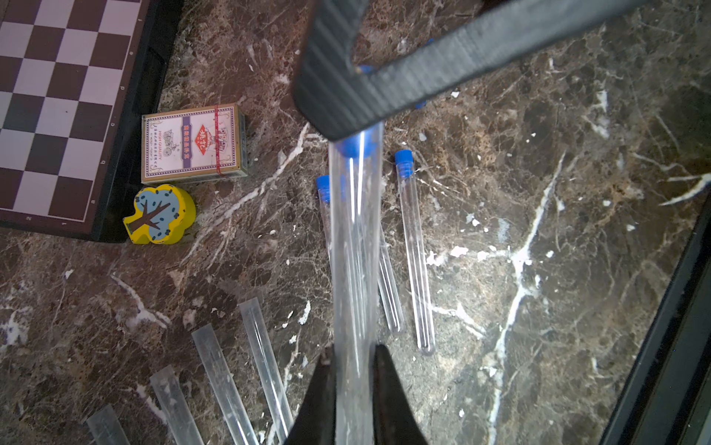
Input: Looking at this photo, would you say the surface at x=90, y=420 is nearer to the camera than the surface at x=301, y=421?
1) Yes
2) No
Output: 2)
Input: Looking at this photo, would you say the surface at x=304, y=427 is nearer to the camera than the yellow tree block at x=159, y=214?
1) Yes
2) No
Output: 1)
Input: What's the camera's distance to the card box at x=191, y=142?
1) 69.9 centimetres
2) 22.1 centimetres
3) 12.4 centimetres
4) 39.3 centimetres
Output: 2)
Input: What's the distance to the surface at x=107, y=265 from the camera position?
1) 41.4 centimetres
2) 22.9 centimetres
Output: 2)
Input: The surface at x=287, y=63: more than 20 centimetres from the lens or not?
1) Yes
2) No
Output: 1)
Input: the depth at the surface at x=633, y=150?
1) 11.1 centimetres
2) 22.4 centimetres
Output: 2)
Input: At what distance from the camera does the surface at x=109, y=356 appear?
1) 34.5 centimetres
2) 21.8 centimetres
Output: 2)
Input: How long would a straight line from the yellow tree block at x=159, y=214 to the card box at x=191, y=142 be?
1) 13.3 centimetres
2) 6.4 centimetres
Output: 2)
